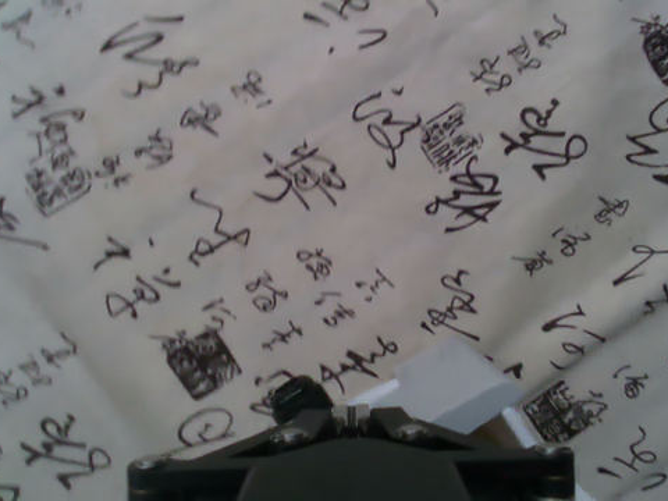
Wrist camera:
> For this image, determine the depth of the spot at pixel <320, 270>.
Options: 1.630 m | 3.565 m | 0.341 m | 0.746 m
0.341 m
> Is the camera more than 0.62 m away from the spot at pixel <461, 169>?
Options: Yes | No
No
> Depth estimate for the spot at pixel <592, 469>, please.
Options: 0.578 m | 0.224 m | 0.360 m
0.360 m
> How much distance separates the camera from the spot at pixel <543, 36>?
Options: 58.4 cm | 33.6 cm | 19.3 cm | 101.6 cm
33.6 cm
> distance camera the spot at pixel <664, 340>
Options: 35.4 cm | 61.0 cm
35.4 cm
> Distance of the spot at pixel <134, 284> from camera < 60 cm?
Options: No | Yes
Yes
